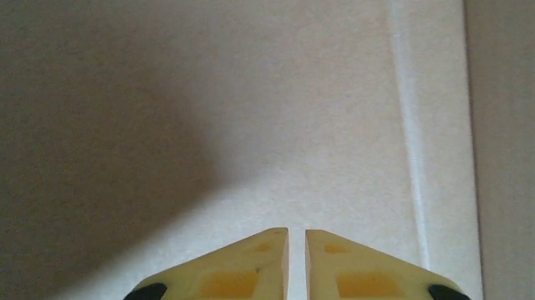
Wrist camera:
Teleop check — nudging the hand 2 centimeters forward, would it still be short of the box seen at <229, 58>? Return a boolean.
true
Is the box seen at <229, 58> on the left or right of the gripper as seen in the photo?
left
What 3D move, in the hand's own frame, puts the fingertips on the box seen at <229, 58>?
2.0 centimeters to the left, 3.9 centimeters up, 3.5 centimeters forward
